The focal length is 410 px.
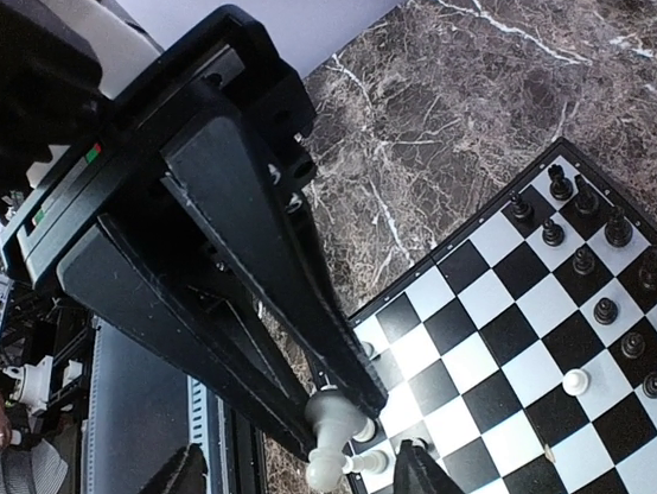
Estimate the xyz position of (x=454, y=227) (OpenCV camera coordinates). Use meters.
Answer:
(0.104, -0.016, 0.325)

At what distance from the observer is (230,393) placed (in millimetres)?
87

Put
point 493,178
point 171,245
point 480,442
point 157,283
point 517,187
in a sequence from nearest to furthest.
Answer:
point 157,283
point 171,245
point 480,442
point 517,187
point 493,178

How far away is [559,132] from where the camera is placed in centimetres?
28.9

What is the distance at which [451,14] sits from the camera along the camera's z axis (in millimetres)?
424

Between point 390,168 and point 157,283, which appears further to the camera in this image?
point 390,168

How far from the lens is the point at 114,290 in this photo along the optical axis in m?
0.085

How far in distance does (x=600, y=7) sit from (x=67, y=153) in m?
0.444

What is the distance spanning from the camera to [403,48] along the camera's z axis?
0.456 meters

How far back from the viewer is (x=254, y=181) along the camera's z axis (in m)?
0.086

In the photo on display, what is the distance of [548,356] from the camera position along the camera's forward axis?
22.4 cm

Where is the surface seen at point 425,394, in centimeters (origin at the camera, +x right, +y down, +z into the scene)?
(6.9, 10.3, 26.8)

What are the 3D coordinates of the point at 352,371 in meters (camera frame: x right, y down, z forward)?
(0.006, 0.028, 0.088)

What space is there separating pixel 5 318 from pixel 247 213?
3.364 meters

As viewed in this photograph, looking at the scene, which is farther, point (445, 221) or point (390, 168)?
point (390, 168)

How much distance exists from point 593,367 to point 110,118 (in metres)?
0.265

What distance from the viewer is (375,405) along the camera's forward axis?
0.090 m

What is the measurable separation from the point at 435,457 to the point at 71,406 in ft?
2.897

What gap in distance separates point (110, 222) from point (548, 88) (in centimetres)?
35.8

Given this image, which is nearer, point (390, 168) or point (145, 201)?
point (145, 201)

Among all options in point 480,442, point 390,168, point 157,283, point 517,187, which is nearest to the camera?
point 157,283

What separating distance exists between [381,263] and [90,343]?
72.7 centimetres

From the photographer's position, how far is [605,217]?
229mm
